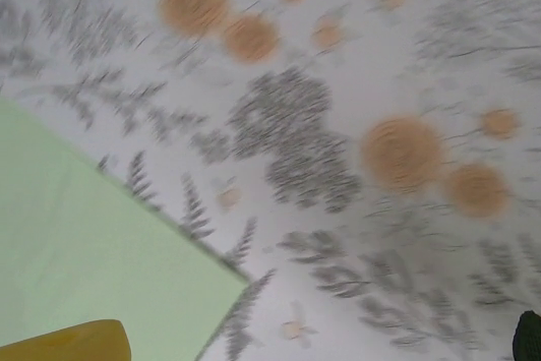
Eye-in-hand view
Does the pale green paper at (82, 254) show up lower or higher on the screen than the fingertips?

higher

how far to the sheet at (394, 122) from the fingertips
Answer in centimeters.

14.1 cm

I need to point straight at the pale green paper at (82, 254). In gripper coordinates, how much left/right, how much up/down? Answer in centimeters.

12.4 cm left, then 4.9 cm down

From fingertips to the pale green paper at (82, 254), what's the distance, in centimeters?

16.8 cm

